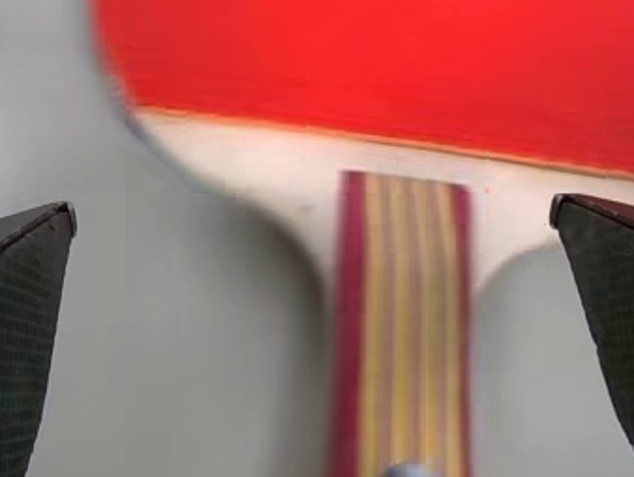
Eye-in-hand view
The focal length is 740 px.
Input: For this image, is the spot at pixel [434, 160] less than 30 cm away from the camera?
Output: Yep.
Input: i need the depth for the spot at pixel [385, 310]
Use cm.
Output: 14.9 cm.
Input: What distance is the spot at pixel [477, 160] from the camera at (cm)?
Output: 16.5 cm.
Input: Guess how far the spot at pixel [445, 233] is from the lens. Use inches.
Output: 6.2 in.
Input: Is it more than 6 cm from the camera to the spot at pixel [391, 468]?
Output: Yep.
